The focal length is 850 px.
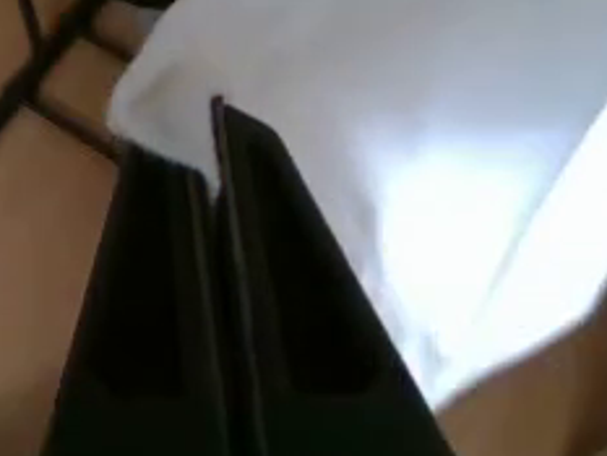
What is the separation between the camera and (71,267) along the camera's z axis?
4.423 ft

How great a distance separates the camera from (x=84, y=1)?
1510 mm

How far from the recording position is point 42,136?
4.692 feet

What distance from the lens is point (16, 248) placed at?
4.437 ft

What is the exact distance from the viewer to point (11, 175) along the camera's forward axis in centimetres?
139.7
